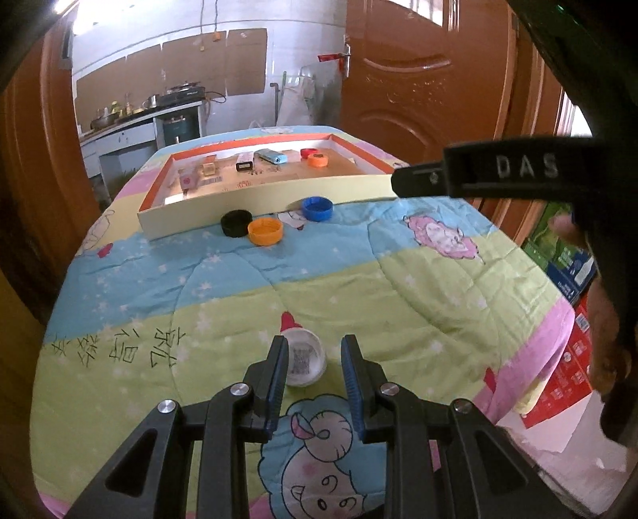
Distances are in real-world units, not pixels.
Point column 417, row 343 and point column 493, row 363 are 6 cm apart.
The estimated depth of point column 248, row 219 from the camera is 22 cm.
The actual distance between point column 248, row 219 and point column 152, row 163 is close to 42 cm.
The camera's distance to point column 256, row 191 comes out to 22 cm.
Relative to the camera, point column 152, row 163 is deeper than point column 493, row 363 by 29 cm.
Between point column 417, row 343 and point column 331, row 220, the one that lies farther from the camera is point column 331, row 220.
